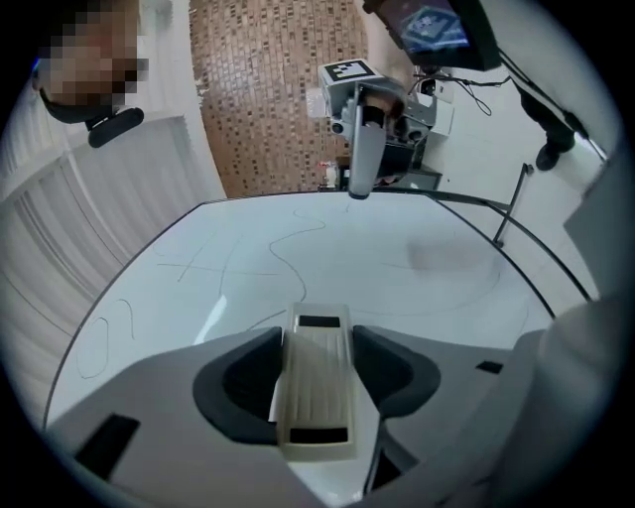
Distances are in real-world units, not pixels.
d(the point at x=277, y=295, the point at x=381, y=319):
12.3 centimeters
lens-to-point at x=211, y=183 distance:
176.4 centimeters
deeper object, the point at x=277, y=295 vs the point at x=291, y=236:
The point at x=291, y=236
camera range to the point at x=381, y=319:
14.1 centimeters
farther item, the point at x=317, y=111 vs the point at x=269, y=140:
The point at x=269, y=140
